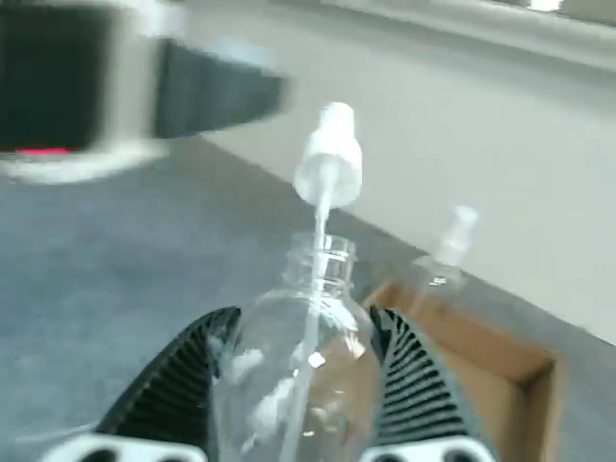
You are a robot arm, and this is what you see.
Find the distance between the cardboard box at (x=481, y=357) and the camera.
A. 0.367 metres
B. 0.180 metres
A
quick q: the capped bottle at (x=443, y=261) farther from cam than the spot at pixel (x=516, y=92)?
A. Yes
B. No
B
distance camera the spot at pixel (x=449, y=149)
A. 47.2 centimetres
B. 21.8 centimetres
A
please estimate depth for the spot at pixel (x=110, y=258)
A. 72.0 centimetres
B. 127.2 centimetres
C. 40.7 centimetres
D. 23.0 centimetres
C
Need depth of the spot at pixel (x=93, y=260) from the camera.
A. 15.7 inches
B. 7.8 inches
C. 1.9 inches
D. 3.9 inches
A
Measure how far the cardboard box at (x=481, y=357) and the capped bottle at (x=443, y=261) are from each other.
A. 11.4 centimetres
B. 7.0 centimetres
A
